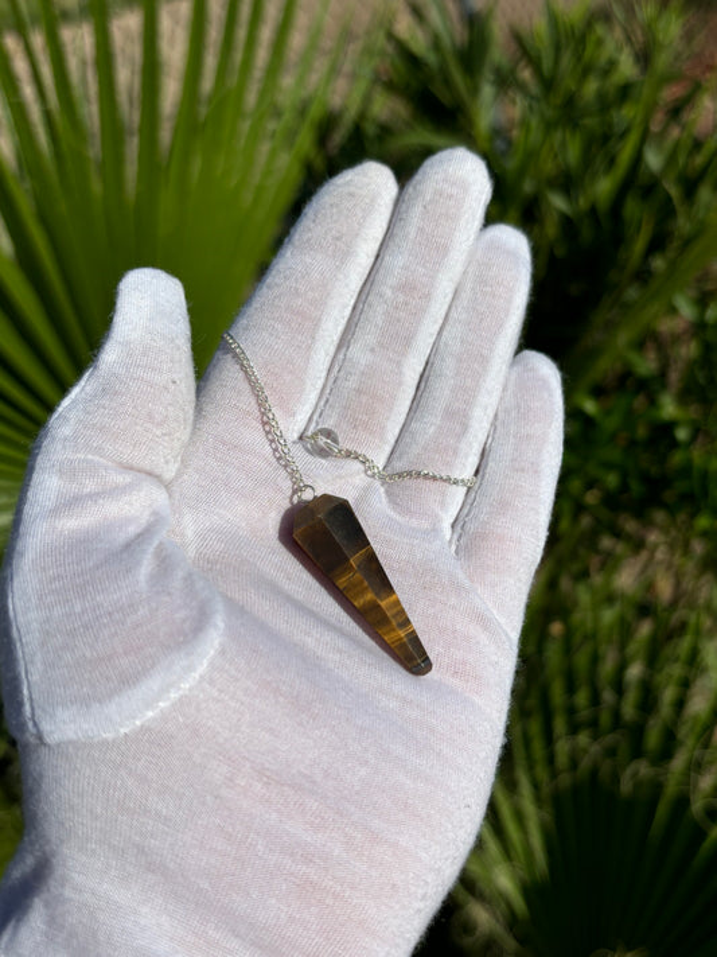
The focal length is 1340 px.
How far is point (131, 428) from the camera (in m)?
0.255
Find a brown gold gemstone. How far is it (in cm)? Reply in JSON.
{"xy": [358, 574], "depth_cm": 26.7}
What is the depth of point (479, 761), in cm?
26.4
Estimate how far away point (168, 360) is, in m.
0.259
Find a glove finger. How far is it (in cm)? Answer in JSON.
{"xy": [404, 303], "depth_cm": 29.9}
